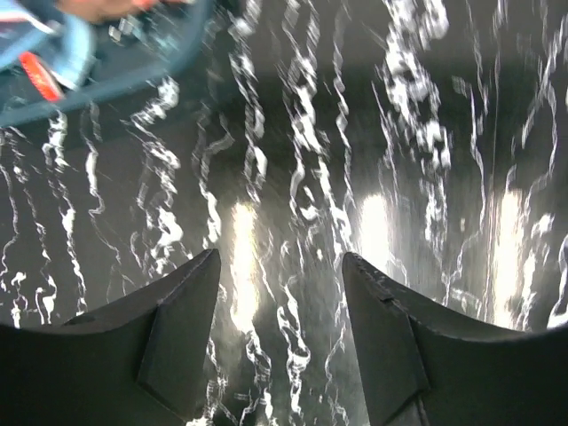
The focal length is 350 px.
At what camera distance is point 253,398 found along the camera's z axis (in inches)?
16.35

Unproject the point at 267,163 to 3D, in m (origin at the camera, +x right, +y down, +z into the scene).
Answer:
(-0.019, -0.057, 0.376)

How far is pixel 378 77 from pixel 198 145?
20.4 cm

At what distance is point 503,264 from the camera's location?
36.5cm

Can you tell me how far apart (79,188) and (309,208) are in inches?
10.58

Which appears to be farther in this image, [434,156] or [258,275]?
[258,275]

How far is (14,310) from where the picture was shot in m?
0.431

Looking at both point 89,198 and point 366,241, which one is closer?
point 366,241

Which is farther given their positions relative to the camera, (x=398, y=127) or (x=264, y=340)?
(x=264, y=340)

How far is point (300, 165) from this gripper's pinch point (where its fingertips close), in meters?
0.236

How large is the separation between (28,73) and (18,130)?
0.242ft

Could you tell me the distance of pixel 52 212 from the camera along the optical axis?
40.8 cm

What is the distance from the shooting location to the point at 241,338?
1.333 feet

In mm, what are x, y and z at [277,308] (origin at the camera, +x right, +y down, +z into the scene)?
(-9, 106, 397)

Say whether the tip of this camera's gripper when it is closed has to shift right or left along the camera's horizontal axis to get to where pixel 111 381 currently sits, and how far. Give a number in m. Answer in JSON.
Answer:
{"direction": "left", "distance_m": 0.029}

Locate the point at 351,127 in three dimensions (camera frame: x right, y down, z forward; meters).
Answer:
(0.070, -0.093, 0.362)

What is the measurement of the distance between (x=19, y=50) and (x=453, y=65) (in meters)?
0.443

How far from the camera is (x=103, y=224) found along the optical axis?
404mm

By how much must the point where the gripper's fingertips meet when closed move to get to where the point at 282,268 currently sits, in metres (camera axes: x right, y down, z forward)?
(-0.001, 0.039, 0.241)

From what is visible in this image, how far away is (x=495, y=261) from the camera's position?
36.5cm

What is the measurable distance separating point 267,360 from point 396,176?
257 mm

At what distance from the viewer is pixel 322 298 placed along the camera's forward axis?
390 mm

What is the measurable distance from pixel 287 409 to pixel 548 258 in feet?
1.104

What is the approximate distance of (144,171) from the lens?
39.1 centimetres

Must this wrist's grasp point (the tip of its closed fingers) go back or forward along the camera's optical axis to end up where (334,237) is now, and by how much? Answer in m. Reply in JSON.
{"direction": "forward", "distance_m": 0.230}
